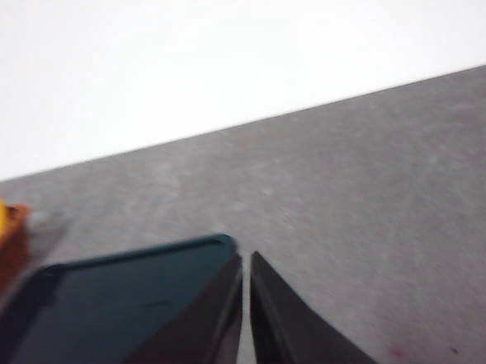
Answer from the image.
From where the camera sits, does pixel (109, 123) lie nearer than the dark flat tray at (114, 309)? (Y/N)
N

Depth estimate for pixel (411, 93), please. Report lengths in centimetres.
65.7 cm

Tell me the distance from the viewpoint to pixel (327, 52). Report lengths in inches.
26.2 in

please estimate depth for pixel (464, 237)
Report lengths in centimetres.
34.0 cm

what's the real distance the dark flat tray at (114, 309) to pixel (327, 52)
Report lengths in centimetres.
54.2 cm

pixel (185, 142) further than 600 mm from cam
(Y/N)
Y

